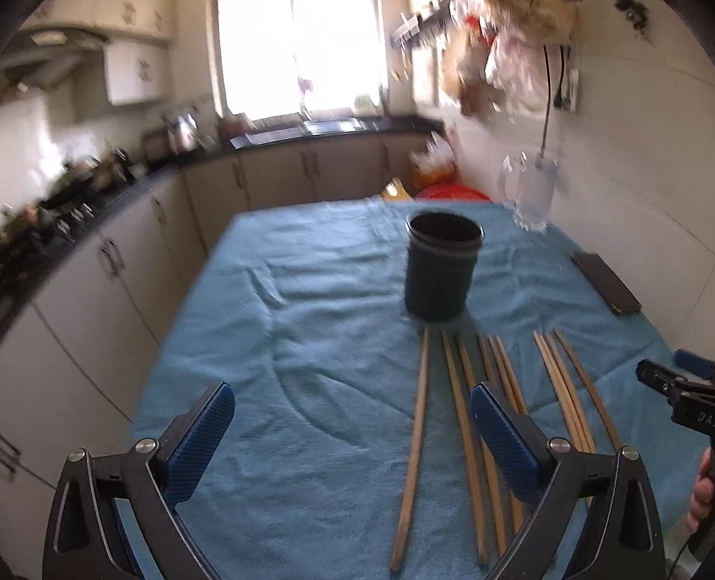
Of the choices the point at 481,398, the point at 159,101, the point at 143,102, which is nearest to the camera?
the point at 481,398

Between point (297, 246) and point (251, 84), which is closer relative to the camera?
point (297, 246)

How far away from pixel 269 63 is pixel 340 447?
2.212 metres

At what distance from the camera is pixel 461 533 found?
0.451 feet

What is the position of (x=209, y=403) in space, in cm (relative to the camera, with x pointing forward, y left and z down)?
(8.8, 5.3, 4.1)

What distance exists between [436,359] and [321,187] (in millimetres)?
1377

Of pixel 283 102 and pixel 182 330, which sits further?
pixel 283 102

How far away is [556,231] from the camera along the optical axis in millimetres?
509

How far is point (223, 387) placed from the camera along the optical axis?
100 mm

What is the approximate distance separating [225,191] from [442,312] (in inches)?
58.62

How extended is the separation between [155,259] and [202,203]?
51.1 centimetres

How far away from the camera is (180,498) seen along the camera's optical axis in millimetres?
57

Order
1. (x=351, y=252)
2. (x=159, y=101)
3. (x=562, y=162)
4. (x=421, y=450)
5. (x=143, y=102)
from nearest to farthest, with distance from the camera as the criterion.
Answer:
(x=421, y=450), (x=351, y=252), (x=562, y=162), (x=143, y=102), (x=159, y=101)

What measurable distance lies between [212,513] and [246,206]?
1564 mm

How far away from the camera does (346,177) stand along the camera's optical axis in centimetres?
145.3

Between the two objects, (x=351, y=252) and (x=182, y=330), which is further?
(x=351, y=252)

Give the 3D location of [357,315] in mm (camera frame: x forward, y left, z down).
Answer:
(328, 0, 29)

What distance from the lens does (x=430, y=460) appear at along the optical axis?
0.190m

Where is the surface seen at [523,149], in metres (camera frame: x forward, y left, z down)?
(0.726, -0.526, -0.452)

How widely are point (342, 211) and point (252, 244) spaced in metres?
0.197

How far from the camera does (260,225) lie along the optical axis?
542 mm

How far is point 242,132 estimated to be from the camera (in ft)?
5.056

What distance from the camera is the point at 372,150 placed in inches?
53.92
